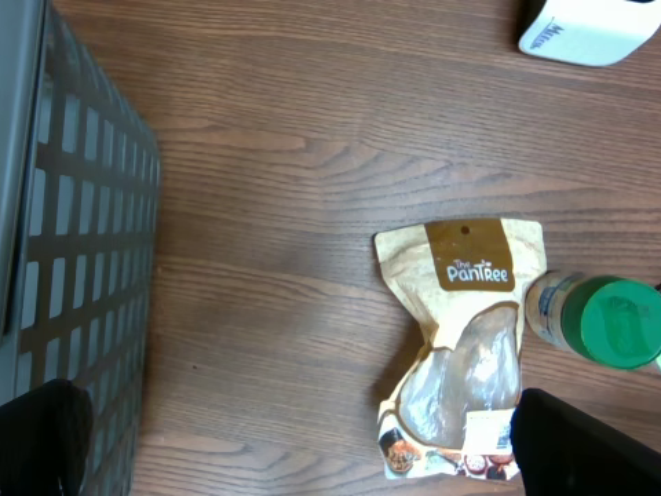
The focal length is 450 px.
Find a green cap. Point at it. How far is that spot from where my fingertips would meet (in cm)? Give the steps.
Where the fingertips would meet: at (293, 407), depth ≈ 9.5 cm
Green cap: at (616, 310), depth ≈ 32.1 cm
Forward = object depth - fingertip depth = 32.1 - 9.5 = 22.6 cm
Right of the fingertips ≈ 23.2 cm
Down from the fingertips ≈ 1.1 cm
Distance = √(forward² + right² + down²) = √(22.6² + 23.2² + 1.1²) = 32.4 cm
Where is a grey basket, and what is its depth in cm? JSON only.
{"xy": [10, 172], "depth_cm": 13.2}
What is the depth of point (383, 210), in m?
0.406
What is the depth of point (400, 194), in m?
0.405
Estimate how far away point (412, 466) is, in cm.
37.5
